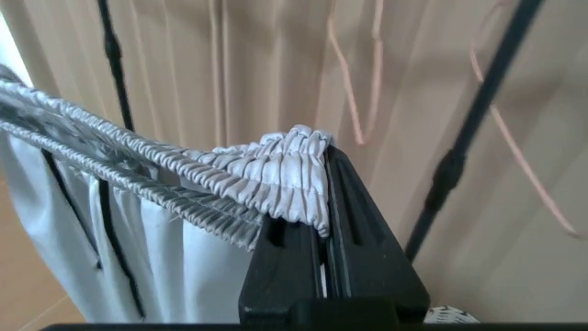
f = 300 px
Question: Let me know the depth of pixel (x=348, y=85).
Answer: approximately 69.2 cm

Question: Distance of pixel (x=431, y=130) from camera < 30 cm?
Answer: nope

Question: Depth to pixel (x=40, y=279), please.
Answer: approximately 102.9 cm

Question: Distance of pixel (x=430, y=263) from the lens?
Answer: approximately 86.4 cm

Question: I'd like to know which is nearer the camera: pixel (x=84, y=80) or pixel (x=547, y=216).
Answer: pixel (x=547, y=216)

